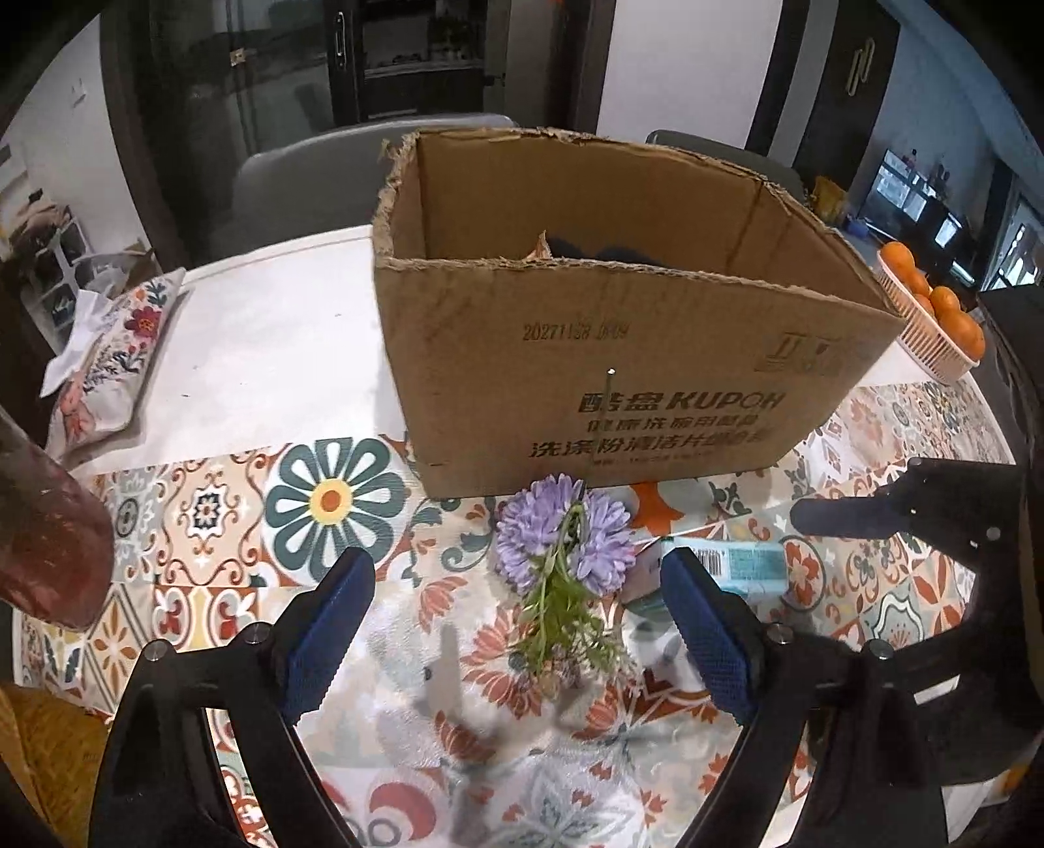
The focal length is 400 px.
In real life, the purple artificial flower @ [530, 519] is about 5 centimeters long.
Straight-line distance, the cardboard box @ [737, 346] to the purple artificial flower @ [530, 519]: 11 centimeters.
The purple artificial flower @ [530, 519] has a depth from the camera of 17 centimeters.
